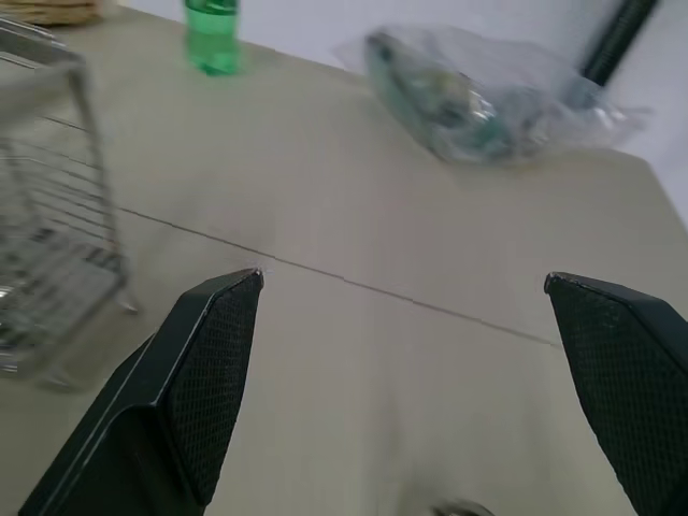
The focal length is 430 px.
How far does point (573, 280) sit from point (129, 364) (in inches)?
3.49

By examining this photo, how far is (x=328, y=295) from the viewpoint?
0.997ft

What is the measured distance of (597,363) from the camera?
8.1cm

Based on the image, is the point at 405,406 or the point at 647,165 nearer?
the point at 405,406

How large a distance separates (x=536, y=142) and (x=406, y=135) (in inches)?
5.95

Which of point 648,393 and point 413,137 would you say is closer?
point 648,393

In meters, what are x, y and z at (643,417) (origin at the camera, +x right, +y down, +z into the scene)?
(0.049, 0.026, 0.068)

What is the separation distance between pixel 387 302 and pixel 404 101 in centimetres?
27.5

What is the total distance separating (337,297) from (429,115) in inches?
9.60

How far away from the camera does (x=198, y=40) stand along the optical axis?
508mm

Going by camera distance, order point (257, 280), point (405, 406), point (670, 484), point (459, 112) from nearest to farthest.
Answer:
point (670, 484)
point (257, 280)
point (405, 406)
point (459, 112)

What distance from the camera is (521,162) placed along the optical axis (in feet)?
1.72

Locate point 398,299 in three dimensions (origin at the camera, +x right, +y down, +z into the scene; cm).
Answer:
(4.4, 3.1, 31.3)

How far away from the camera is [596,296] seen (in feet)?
0.27

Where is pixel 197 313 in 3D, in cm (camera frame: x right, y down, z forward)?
(-2.4, 1.0, 7.2)

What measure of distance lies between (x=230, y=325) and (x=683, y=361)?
2.90 inches

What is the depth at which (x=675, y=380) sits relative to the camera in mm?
61

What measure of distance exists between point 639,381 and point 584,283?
0.083 feet

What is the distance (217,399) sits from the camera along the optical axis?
0.240ft

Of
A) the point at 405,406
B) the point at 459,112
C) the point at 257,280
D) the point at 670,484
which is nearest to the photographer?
the point at 670,484

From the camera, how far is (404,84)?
470mm

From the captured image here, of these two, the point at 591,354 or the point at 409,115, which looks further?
the point at 409,115

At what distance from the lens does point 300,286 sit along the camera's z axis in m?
0.30
